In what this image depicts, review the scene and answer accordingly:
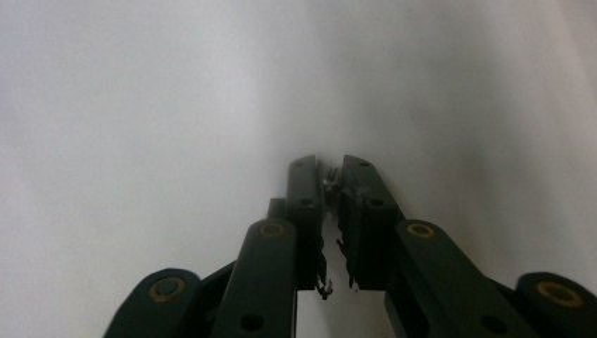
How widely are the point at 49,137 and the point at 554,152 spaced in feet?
0.611

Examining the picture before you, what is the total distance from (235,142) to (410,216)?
2.75 inches

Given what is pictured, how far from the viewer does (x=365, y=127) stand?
11.2 centimetres

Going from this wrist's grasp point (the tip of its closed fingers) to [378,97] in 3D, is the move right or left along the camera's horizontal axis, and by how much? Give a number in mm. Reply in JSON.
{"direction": "right", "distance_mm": 20}

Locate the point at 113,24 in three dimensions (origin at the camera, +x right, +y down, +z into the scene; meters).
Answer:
(-0.067, -0.052, 0.110)

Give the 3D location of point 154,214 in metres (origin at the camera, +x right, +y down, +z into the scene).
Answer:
(-0.054, 0.017, 0.114)

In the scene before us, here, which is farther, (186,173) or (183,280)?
(186,173)

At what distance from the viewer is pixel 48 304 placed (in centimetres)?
11.5

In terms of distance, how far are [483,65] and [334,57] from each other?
0.179 feet

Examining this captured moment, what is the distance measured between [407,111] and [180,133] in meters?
0.083

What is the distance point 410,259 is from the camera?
0.063m

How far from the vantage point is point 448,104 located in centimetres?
11.1

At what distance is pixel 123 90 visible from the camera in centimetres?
11.1

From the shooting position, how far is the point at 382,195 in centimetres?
7.7

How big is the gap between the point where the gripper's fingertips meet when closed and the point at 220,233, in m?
0.042

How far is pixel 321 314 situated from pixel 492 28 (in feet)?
0.402

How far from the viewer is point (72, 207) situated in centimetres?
11.4

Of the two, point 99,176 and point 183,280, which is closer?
point 183,280

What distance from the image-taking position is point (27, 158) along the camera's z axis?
11.3 cm

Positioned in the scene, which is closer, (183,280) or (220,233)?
(183,280)

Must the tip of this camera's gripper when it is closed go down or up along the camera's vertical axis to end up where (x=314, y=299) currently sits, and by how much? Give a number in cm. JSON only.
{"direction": "down", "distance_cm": 4.3}

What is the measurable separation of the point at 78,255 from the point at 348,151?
109mm

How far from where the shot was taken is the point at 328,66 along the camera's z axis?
0.111 meters

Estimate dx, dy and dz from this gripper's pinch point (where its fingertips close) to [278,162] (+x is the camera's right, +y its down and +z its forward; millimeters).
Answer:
(-16, -9, 0)

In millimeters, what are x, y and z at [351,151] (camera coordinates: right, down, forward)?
(19, -6, 112)
